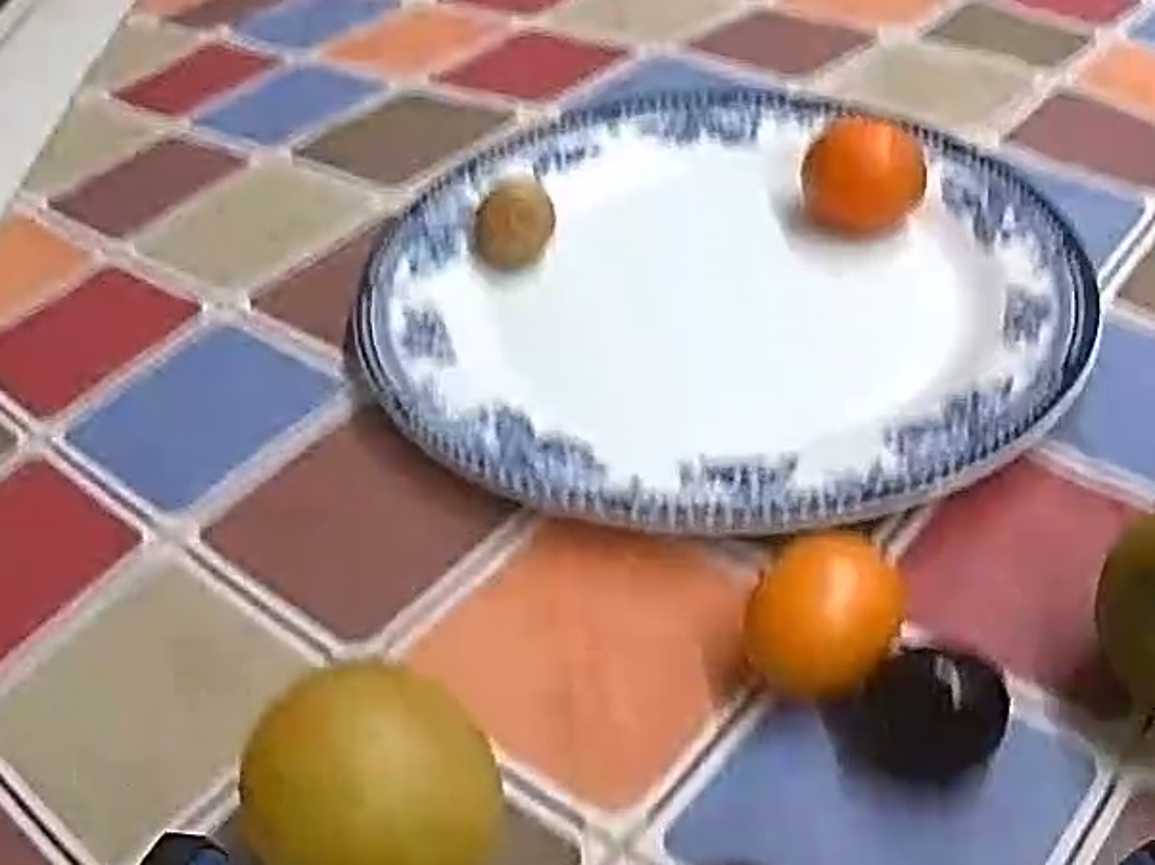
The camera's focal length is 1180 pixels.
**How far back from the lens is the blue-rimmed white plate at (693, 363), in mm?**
330 mm

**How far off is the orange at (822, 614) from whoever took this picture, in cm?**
23.8 cm

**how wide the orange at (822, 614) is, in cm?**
3.4 cm

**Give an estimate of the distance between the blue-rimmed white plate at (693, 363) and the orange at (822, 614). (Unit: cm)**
11.5 cm

